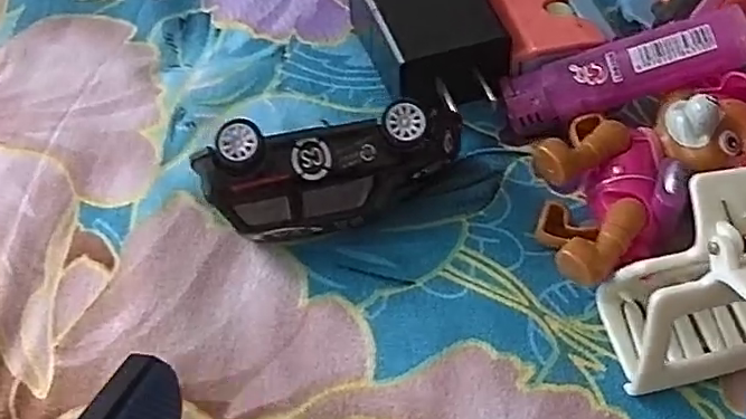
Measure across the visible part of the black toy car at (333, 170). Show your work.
True span ~ 6.7 cm
Endpoints: (203, 185), (455, 157)
Apparent span = sqrt((455 - 203)**2 + (185 - 157)**2) = 254 px
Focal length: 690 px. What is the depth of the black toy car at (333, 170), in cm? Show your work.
Depth = focal length * true span / apparent span = 690 * 6.7 / 254 = 18.2 cm
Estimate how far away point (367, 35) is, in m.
0.224
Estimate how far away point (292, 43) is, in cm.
23.9
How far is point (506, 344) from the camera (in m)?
0.167
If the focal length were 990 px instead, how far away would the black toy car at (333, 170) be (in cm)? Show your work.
Depth = focal length * true span / apparent span = 990 * 6.7 / 254 = 26.1 cm
